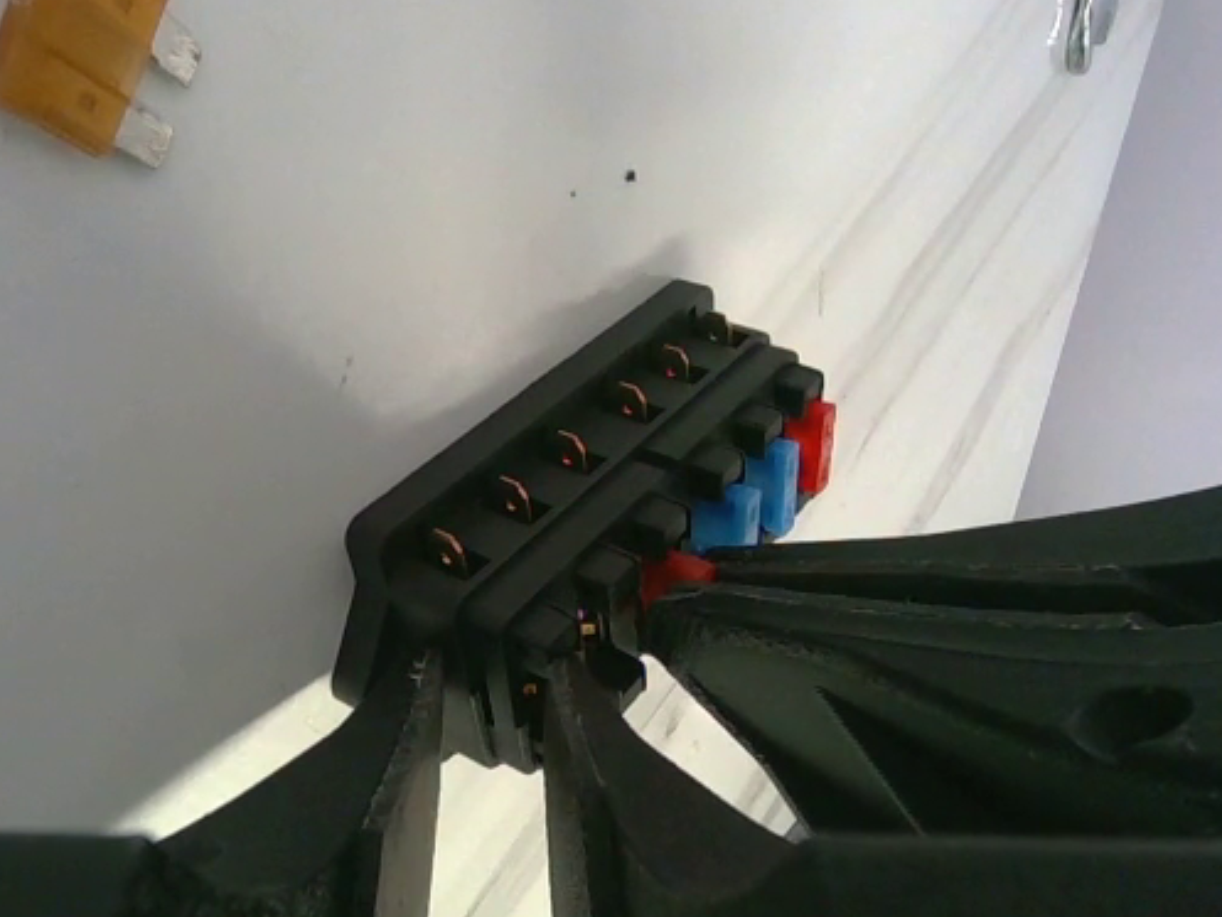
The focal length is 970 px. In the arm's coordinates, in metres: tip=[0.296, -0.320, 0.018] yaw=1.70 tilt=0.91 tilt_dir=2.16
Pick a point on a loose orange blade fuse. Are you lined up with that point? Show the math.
Loose orange blade fuse: pixel (79, 55)
Spot straight below the gripper: (451, 660)
Error right in the image ≈ -0.035 m
Error up in the image ≈ 0.085 m
Image right, in the arm's axes = (cos(yaw), sin(yaw)) = (cos(1.70), sin(1.70)) = (-0.129, 0.992)
Image up, in the arm's axes = (-sin(yaw), cos(yaw)) = (-0.992, -0.129)
Move = error right × image right + error up × image up = -0.035 × (-0.129, 0.992) + 0.085 × (-0.992, -0.129) = (-0.080, -0.046) m
Goal = tip + move = (0.296, -0.320) + (-0.080, -0.046) = (0.216, -0.366) m
Distance to move = √((-0.080)² + (-0.046)²) = 0.092 m
Lined up (within 0.02 m)? 0.092 ≥ 0.02, so no
